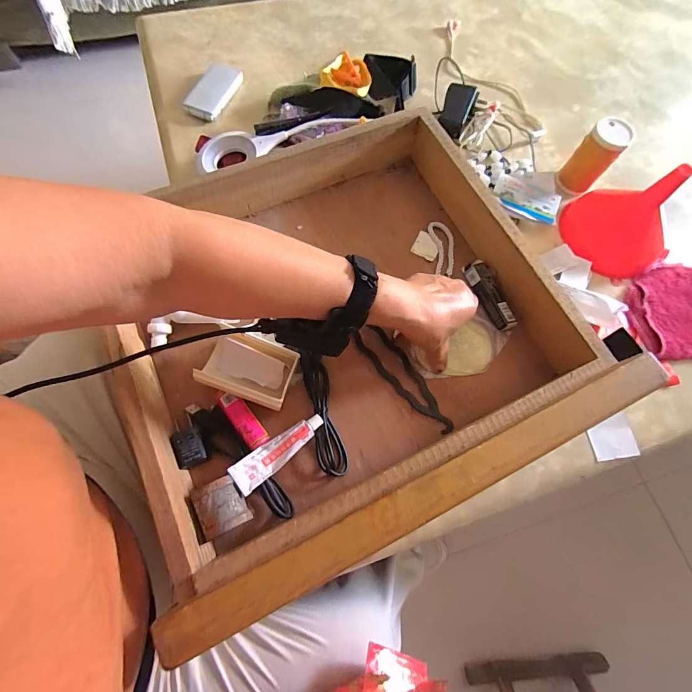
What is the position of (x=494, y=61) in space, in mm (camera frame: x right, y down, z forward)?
(262, -500, 645)

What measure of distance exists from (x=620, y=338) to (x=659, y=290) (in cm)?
10.7

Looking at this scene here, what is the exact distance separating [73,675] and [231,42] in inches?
31.76

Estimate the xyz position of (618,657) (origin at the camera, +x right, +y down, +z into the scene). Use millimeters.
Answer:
(618, 708, 833)

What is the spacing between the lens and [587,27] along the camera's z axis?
0.706 metres

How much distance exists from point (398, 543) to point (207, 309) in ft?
1.018

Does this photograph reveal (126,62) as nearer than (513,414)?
No

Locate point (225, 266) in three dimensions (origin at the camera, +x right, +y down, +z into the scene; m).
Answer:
(-0.077, -0.051, 0.235)

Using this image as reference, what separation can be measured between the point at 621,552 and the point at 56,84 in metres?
2.410

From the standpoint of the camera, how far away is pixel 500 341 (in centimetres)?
43.4

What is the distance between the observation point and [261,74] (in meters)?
0.608

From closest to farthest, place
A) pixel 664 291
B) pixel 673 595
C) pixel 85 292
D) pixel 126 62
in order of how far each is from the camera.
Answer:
pixel 85 292 < pixel 664 291 < pixel 673 595 < pixel 126 62

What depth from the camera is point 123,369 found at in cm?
33.4

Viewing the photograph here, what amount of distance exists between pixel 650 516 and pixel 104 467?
1265 mm

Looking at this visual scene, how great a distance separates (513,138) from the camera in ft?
1.937

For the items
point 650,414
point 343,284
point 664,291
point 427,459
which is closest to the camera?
point 343,284

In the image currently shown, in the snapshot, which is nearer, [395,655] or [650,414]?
[395,655]

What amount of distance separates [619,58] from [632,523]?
42.92 inches

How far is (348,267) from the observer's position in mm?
291

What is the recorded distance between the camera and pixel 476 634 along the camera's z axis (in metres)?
0.883

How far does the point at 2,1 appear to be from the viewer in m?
1.115

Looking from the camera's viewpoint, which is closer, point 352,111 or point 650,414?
point 650,414

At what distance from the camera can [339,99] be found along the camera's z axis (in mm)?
512
